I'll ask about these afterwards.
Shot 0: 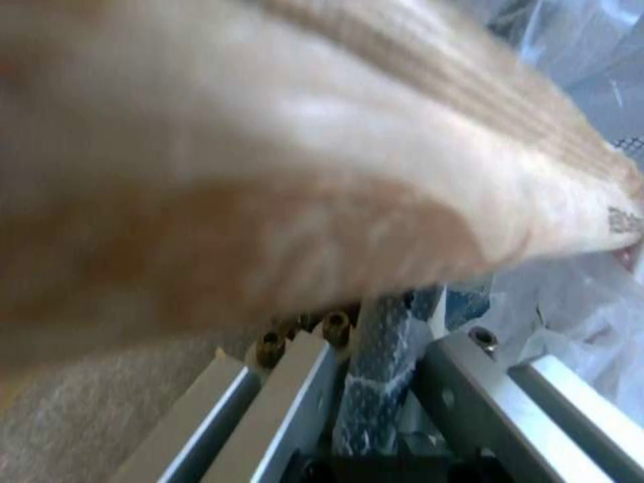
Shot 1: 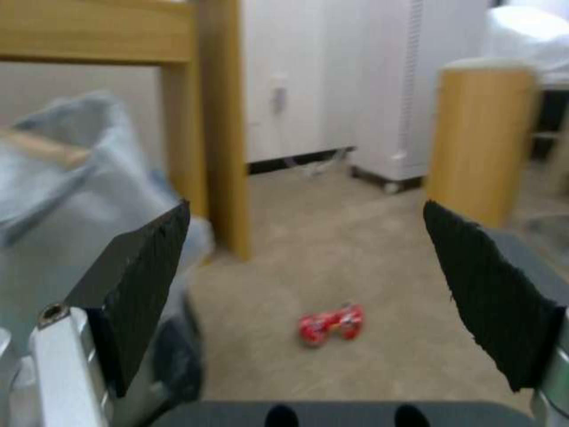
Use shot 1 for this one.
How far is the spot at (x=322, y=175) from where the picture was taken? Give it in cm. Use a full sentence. Seen from the camera, the spot at (x=322, y=175) lies at a depth of 152.9 cm.
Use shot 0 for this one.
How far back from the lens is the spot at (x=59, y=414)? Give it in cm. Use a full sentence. Looking through the camera, the spot at (x=59, y=414) is about 25.6 cm away.
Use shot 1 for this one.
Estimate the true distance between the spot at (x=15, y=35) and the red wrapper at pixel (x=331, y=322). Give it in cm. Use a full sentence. Measured in 3D, the distance from the spot at (x=15, y=35) to the red wrapper at pixel (x=331, y=322) is 70.4 cm.
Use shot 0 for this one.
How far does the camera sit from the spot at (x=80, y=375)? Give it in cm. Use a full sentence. The camera is separated from the spot at (x=80, y=375) by 26.9 cm.
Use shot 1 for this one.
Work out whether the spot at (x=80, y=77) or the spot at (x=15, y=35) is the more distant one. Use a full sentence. From the camera's viewpoint, the farther of the spot at (x=80, y=77) and the spot at (x=15, y=35) is the spot at (x=80, y=77).
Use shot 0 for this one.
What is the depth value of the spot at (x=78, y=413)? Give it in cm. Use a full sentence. The distance between the lens and the spot at (x=78, y=413) is 26.0 cm.
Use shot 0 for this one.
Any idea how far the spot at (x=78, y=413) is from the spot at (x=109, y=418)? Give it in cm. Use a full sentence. A string stretched from the spot at (x=78, y=413) to the spot at (x=109, y=418) would measure 2.3 cm.
